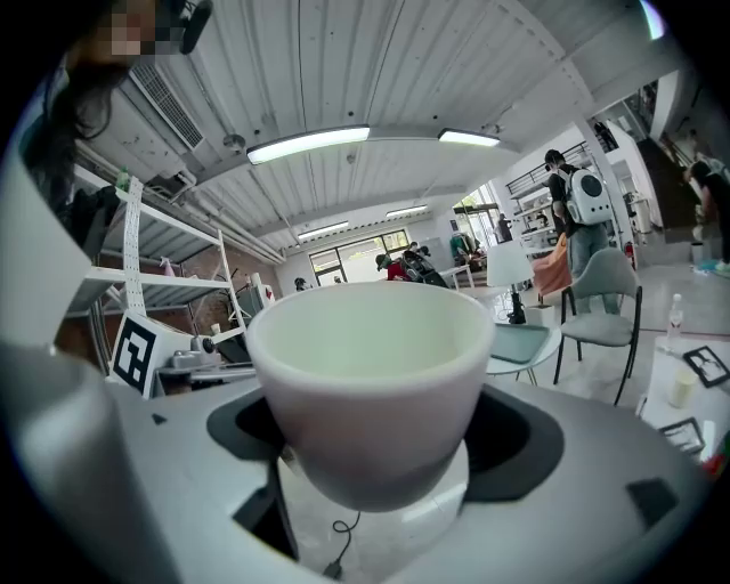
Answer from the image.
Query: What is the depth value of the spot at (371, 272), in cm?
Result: 494.7 centimeters
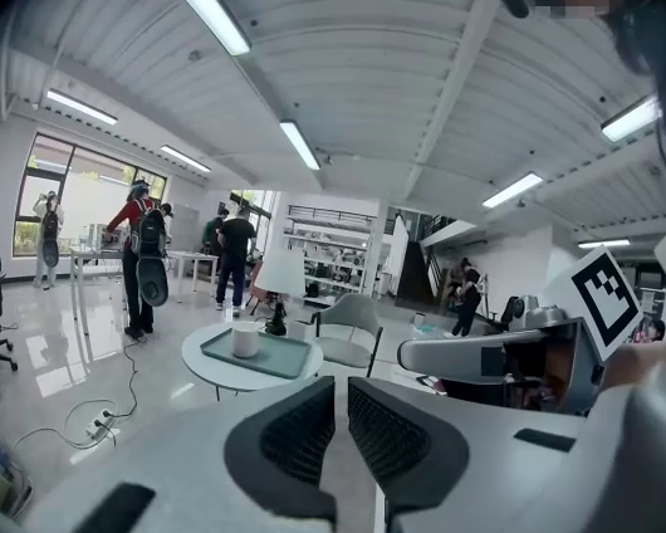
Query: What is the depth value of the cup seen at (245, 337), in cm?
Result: 51.4 centimeters
